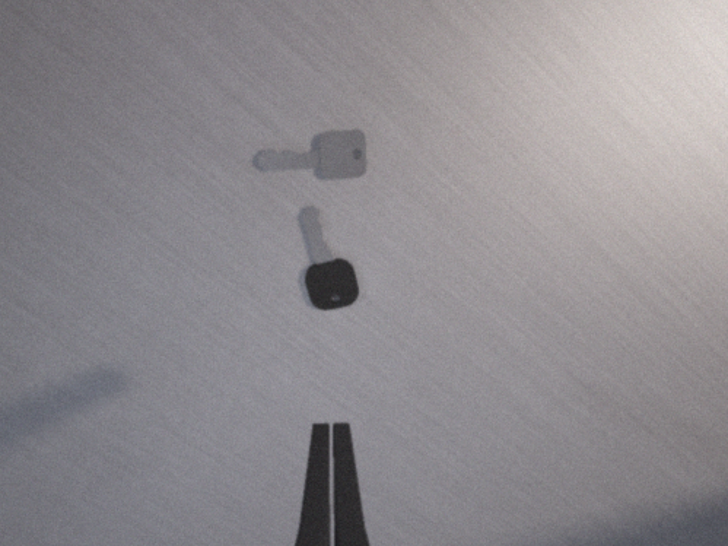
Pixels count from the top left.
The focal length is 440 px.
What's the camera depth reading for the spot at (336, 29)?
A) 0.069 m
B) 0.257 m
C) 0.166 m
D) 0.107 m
C)
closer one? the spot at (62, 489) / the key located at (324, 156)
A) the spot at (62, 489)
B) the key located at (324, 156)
B)
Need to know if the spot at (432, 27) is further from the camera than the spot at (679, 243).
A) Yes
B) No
B)
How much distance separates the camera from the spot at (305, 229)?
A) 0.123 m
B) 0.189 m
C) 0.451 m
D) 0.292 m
B)
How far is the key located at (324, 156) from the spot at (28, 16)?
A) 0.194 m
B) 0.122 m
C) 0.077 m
B)
